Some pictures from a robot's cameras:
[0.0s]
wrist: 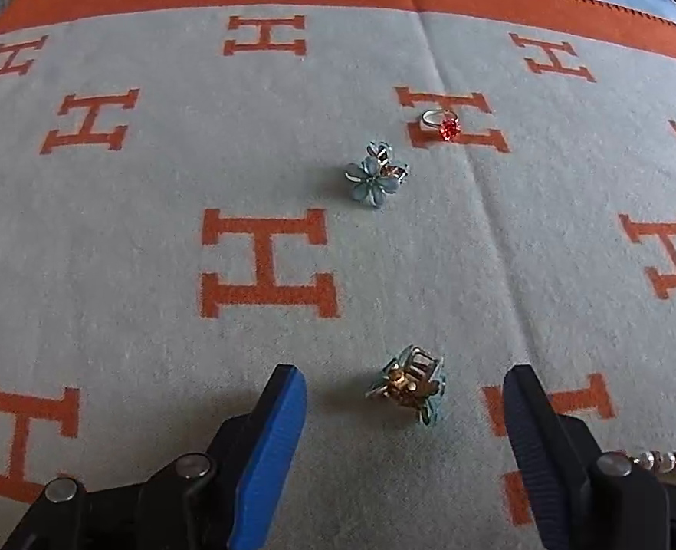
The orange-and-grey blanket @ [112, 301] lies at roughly 15.2 centimetres from the camera.
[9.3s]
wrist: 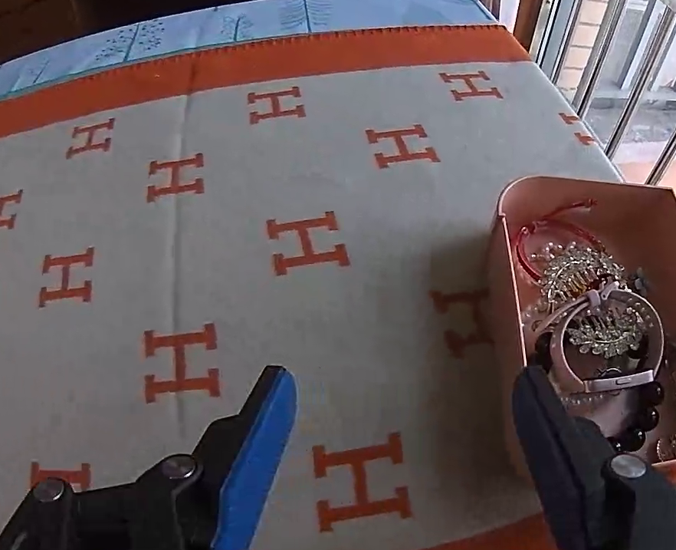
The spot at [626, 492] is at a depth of 6.4 centimetres.
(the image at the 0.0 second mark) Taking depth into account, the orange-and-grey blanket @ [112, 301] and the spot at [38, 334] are 3.2 centimetres apart.
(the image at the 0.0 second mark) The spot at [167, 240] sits 16.6 centimetres from the camera.
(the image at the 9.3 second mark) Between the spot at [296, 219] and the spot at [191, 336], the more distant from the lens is the spot at [296, 219].
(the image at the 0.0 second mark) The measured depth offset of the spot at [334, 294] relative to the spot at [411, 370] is 3.0 centimetres.
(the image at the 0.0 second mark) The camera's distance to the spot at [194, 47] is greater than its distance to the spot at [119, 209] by 5.9 centimetres.
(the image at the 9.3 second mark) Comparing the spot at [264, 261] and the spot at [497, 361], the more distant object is the spot at [264, 261].
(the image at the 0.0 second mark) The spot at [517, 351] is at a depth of 14.9 centimetres.
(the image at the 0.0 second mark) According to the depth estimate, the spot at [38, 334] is 14.3 centimetres from the camera.
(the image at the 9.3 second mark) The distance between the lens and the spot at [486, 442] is 22.9 centimetres.
